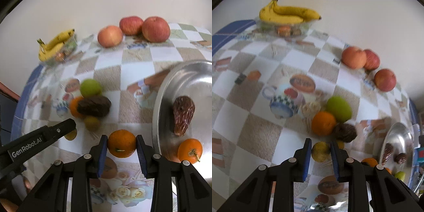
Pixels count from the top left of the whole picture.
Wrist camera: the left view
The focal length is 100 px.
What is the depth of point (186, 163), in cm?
6.1
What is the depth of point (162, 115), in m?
0.12
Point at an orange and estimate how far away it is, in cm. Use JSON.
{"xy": [122, 143], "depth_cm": 10.4}
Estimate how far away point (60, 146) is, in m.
0.18
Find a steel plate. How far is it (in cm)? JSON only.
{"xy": [202, 78], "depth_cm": 13.0}
